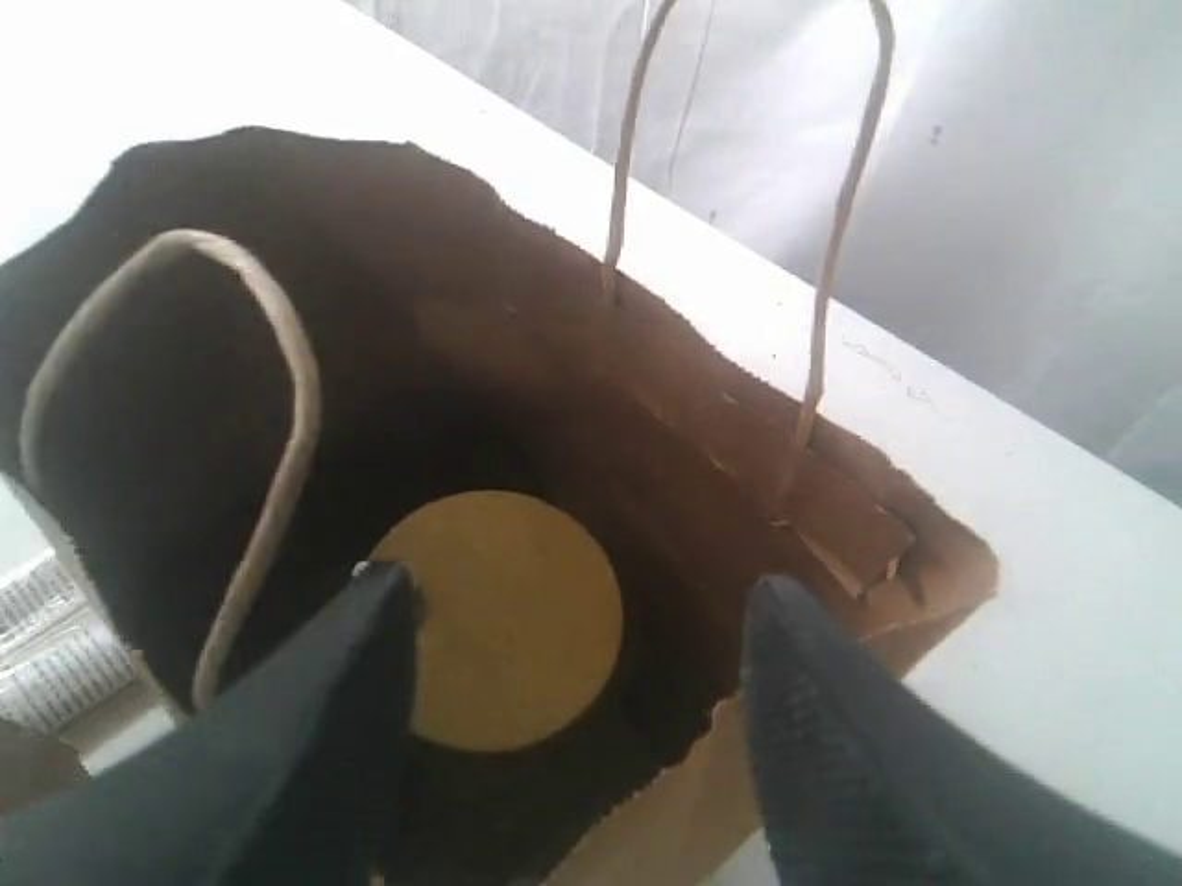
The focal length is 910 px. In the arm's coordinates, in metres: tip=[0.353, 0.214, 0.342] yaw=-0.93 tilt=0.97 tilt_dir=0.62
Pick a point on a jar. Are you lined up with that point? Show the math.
Jar: at (501, 621)
Spot straight below the gripper: below the picture
Gap right in the picture: about -0.019 m
Gap up in the picture: about 0.074 m
Picture right, in the arm's axes = (cos(yaw), sin(yaw)) = (cos(-0.93), sin(-0.93)) = (0.598, -0.802)
Picture up, in the arm's axes = (-sin(yaw), cos(yaw)) = (0.802, 0.598)
Move = gap right * picture right + gap up * picture up = -0.019 * (0.598, -0.802) + 0.074 * (0.802, 0.598) = (0.048, 0.059) m
Target = tip + move = (0.353, 0.214) + (0.048, 0.059) = (0.401, 0.273) m
Length of the move = sqrt(0.048^2 + 0.059^2) = 0.076 m
Lined up (within 0.02 m)? 0.076 >= 0.02, so no
